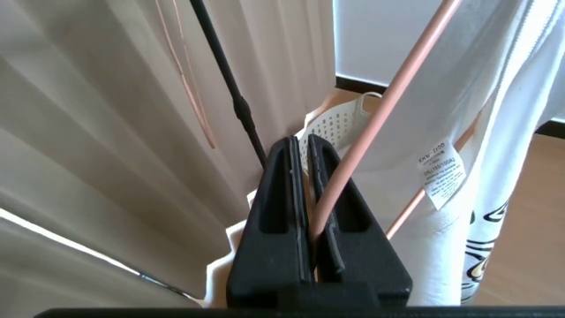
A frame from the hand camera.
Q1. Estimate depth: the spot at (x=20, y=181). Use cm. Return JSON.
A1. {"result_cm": 56.3}

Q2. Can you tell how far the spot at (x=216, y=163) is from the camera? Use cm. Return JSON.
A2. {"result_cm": 103.0}

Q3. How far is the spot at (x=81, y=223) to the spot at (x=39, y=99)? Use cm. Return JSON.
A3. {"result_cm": 30.3}

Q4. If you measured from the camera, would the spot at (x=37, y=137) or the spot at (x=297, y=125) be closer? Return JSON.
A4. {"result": "spot at (x=37, y=137)"}

